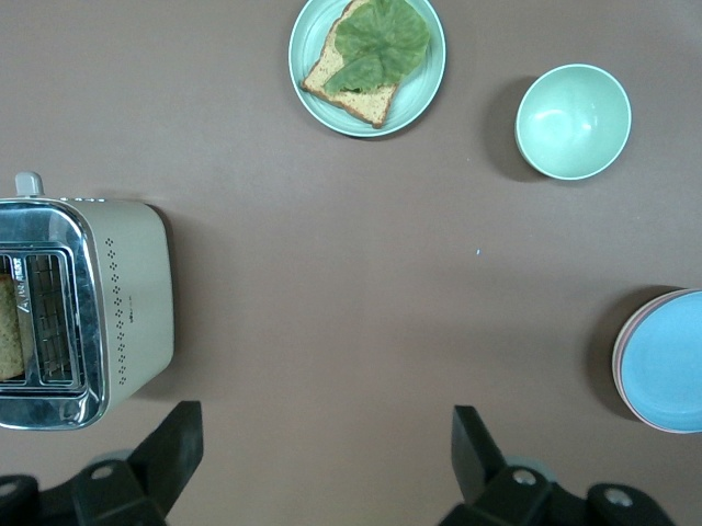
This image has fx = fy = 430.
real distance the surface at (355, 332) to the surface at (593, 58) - 48cm
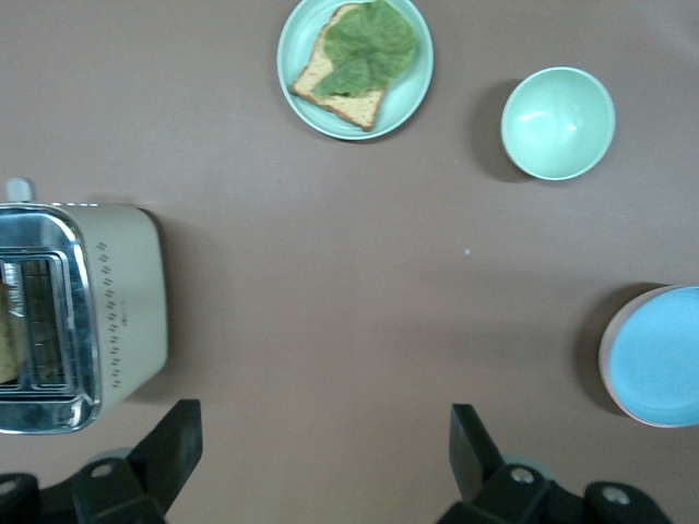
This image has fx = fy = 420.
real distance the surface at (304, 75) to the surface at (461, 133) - 22cm
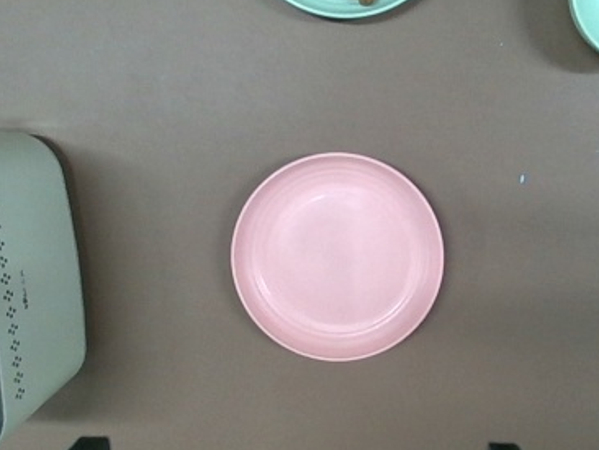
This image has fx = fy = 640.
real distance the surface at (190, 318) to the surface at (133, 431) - 14cm
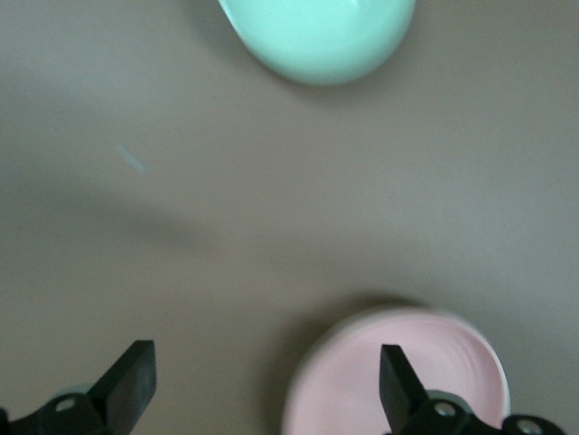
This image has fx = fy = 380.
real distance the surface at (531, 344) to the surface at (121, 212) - 38cm
